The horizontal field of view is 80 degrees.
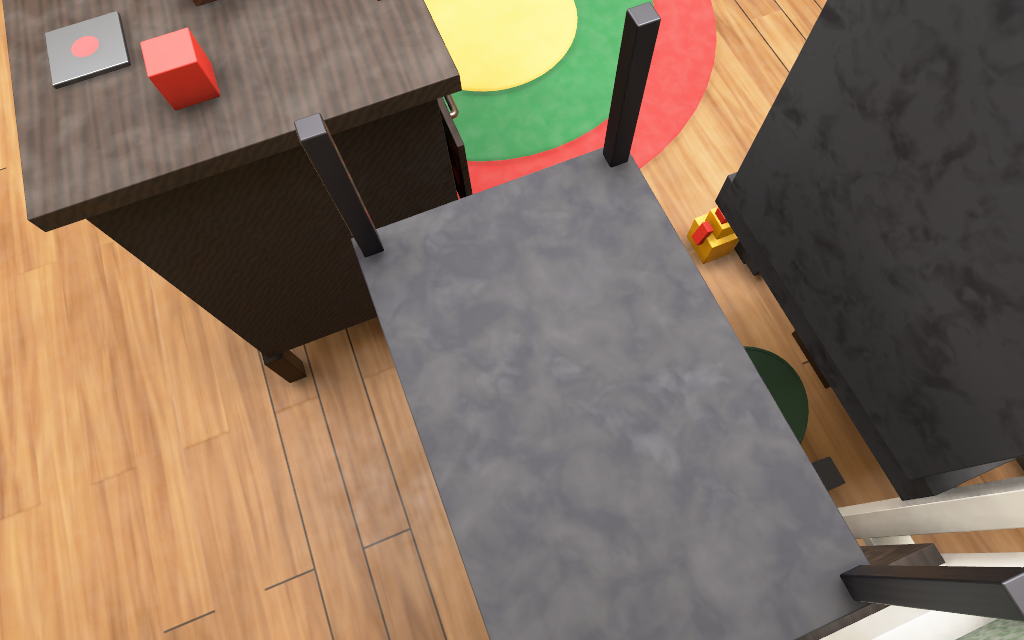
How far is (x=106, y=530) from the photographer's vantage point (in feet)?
4.46

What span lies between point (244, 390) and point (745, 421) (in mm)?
1234

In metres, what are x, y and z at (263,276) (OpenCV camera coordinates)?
(-0.434, -0.076, 1.059)

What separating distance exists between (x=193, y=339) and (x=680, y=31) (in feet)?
5.36

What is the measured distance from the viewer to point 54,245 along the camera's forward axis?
1.64 metres

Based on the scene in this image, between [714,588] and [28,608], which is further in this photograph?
[28,608]

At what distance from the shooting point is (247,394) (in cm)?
146.6

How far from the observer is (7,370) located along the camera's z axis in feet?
4.95

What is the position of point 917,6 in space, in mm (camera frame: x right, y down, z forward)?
(374, -289, 560)

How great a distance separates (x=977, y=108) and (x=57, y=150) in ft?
3.30

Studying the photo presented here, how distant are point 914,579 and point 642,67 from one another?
1.603 feet

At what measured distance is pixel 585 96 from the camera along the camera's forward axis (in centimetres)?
175.1

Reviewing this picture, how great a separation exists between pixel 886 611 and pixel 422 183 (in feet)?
2.81

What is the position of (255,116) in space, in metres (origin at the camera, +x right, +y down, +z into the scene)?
(-0.324, -0.257, 0.766)

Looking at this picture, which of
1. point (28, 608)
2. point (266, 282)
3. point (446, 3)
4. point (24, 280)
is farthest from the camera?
point (446, 3)

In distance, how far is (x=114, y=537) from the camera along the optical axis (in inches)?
53.29

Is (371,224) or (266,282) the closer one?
(371,224)

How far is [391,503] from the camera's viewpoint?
1.36m

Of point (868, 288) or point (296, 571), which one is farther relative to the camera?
point (296, 571)

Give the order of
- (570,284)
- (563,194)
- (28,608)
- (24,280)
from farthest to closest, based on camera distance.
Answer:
1. (24,280)
2. (28,608)
3. (563,194)
4. (570,284)

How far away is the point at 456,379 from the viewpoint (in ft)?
2.09

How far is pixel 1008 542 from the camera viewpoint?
128.7cm

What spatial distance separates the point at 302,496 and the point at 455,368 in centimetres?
90.8
